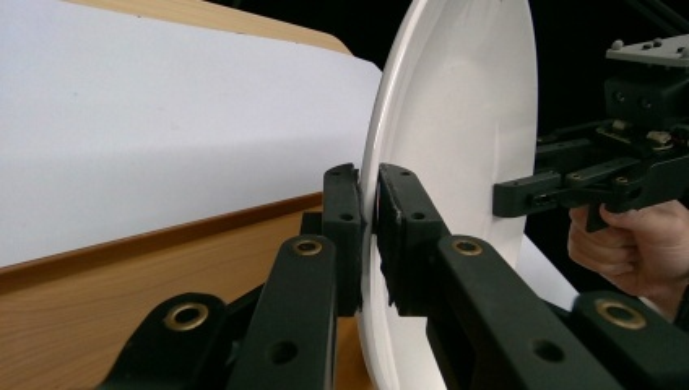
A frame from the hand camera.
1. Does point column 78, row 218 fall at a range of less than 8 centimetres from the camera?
No
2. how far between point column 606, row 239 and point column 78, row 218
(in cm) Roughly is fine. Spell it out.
Thirty-five centimetres
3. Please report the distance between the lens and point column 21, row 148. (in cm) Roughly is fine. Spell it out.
Nineteen centimetres
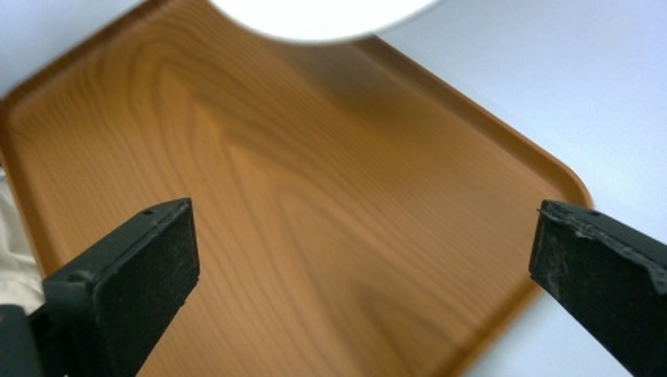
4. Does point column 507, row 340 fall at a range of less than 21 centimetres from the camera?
Yes
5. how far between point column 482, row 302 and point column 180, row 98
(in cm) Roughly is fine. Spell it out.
Twenty-five centimetres
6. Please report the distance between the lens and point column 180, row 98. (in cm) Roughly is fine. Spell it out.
Twenty-six centimetres
